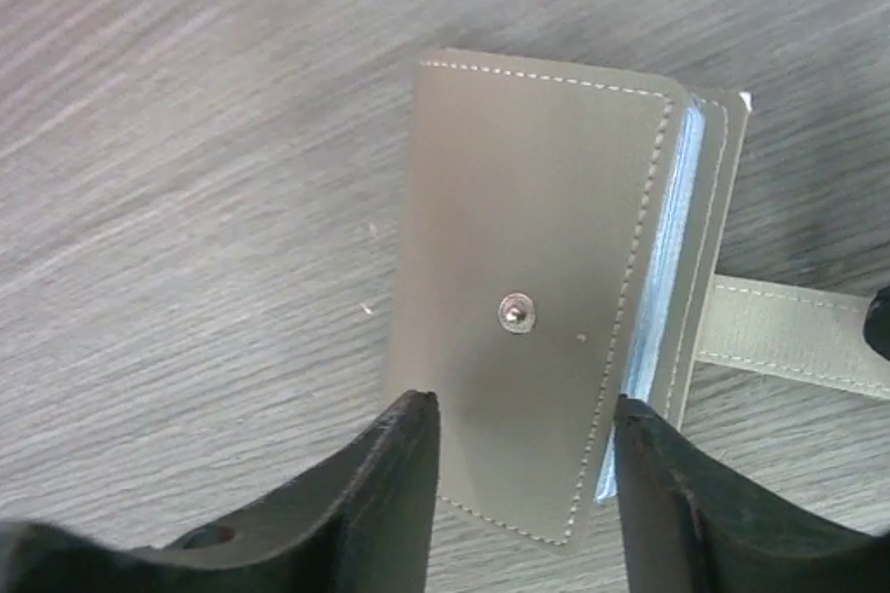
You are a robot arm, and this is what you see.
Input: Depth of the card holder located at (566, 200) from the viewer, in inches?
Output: 5.5 inches
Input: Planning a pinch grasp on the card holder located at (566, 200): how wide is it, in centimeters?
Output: 7.2 centimeters
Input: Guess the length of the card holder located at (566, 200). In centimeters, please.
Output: 10.6 centimeters
